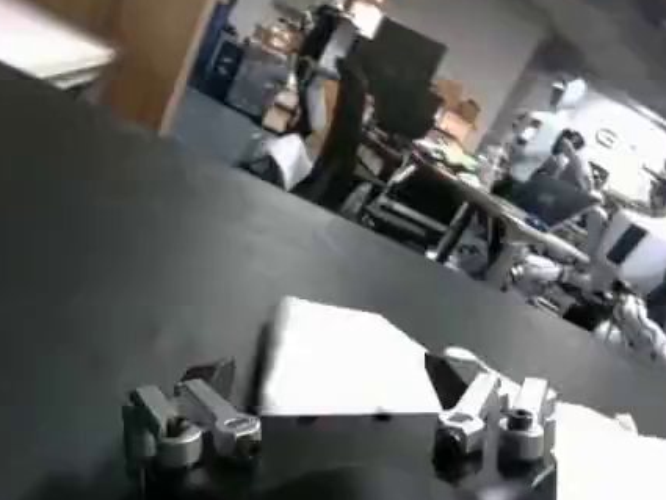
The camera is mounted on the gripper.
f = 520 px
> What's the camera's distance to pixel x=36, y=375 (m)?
approximately 0.19 m
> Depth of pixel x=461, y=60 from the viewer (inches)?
approximately 238 in
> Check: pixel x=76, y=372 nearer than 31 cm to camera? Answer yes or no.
yes
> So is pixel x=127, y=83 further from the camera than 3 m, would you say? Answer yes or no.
no
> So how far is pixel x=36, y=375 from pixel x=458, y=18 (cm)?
approximately 655 cm
